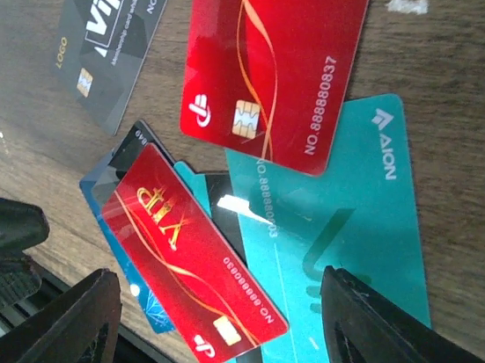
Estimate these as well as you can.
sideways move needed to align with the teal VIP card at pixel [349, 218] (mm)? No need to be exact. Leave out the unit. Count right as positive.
37
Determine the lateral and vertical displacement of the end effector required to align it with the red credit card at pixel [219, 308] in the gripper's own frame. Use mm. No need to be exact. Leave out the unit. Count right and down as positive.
(0, 35)
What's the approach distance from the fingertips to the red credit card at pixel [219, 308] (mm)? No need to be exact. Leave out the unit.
26
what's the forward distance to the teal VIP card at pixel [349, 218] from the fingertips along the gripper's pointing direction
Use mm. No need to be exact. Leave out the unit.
11
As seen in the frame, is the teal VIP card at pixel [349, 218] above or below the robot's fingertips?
above
